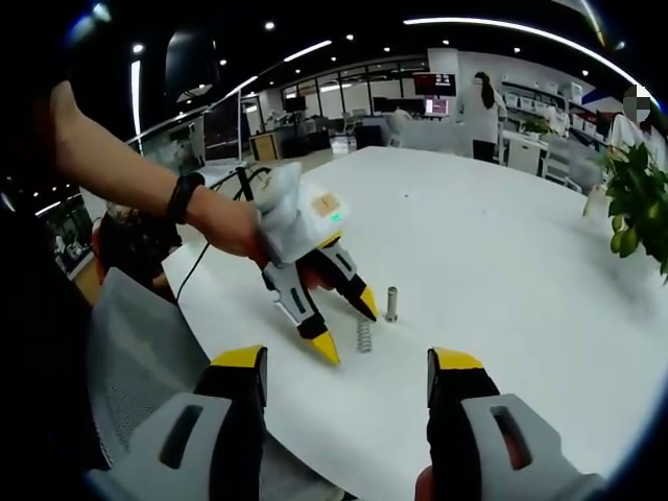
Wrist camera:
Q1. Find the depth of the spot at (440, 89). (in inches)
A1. 90.8 in

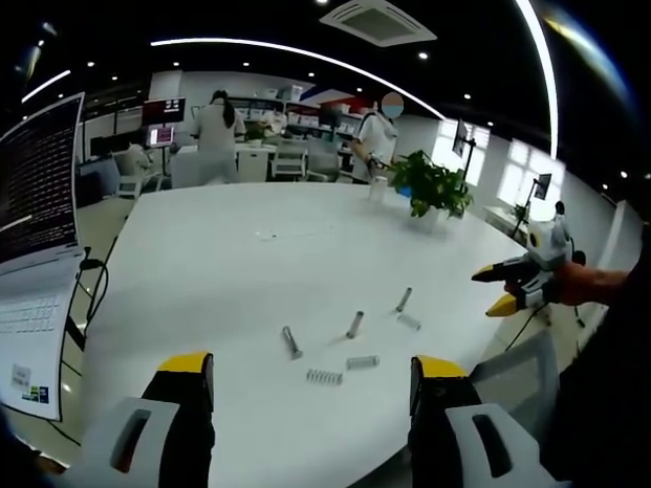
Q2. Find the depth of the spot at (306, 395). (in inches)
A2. 10.0 in

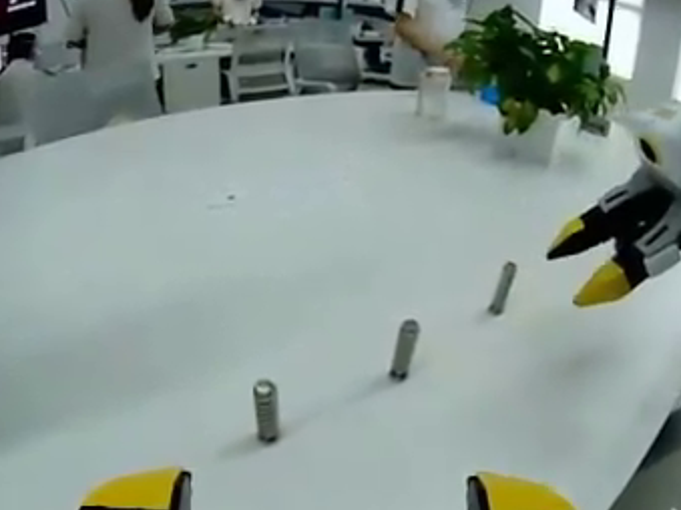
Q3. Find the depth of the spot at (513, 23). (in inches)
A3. 31.4 in

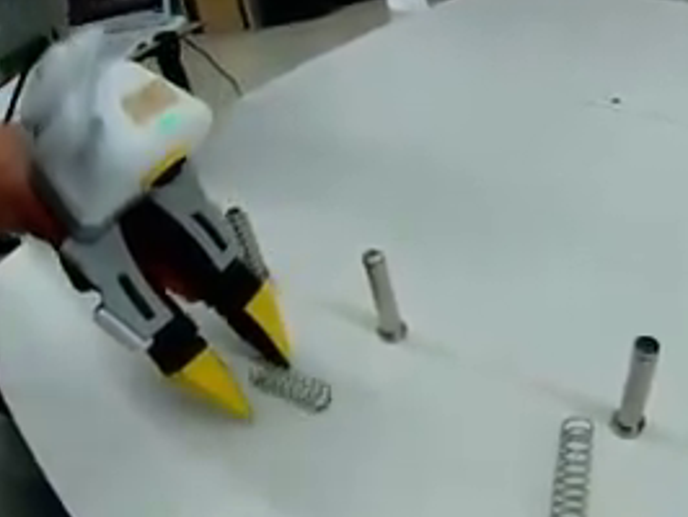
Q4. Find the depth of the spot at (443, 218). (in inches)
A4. 15.9 in

